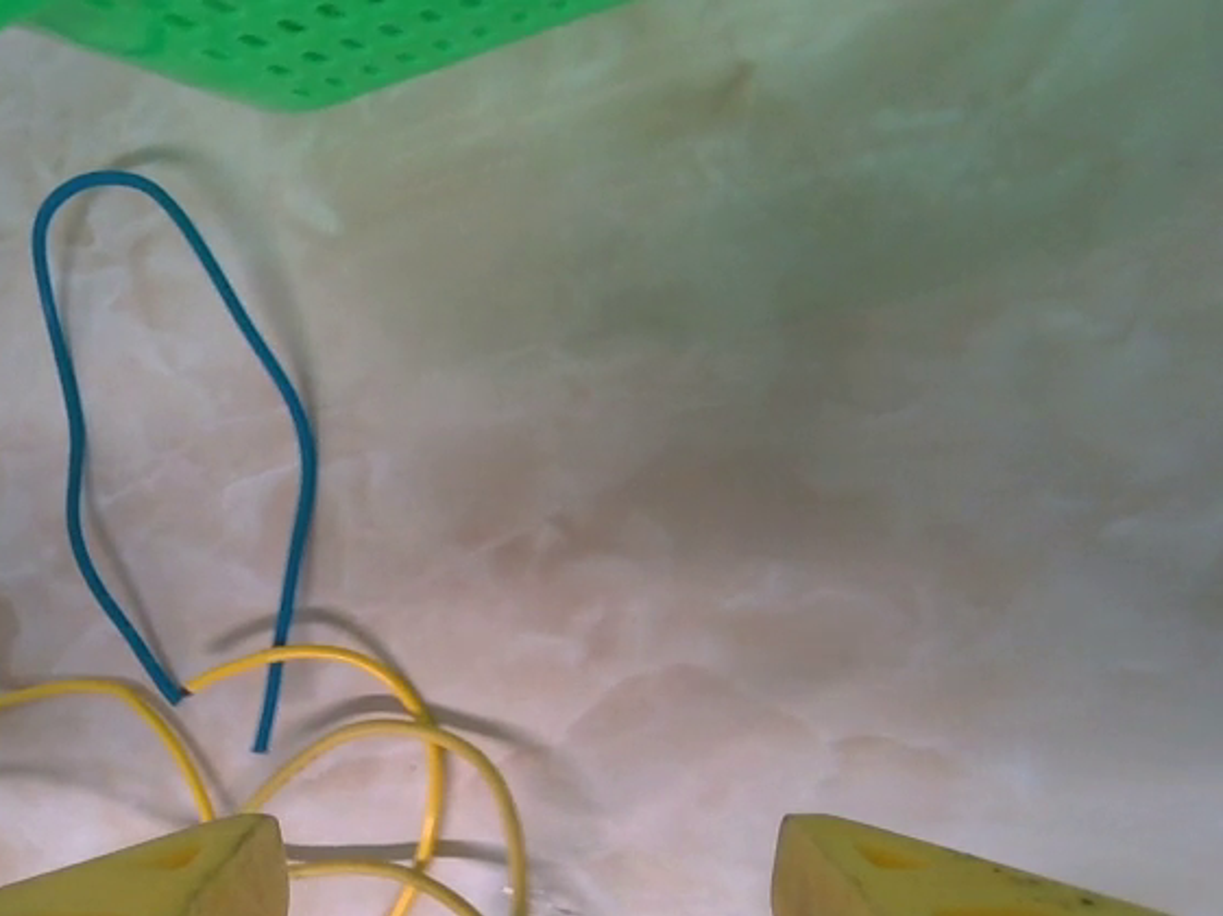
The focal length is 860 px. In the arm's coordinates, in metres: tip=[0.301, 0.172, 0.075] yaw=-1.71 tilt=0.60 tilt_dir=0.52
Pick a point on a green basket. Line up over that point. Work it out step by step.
Green basket: at (264, 44)
Spot straight below the gripper: (669, 734)
Offset right in the picture ≈ -0.054 m
Offset up in the picture ≈ 0.115 m
Picture right, in the arm's axes = (cos(yaw), sin(yaw)) = (cos(-1.71), sin(-1.71)) = (-0.139, -0.990)
Picture up, in the arm's axes = (-sin(yaw), cos(yaw)) = (0.990, -0.139)
Move = offset right · picture right + offset up · picture up = -0.054 · (-0.139, -0.990) + 0.115 · (0.990, -0.139) = (0.121, 0.037) m
New position = tip + move = (0.301, 0.172) + (0.121, 0.037) = (0.422, 0.209) m
Length of the move = √(0.121² + 0.037²) = 0.127 m
Lined up before moving (within 0.02 m)? 0.127 ≥ 0.02, so no
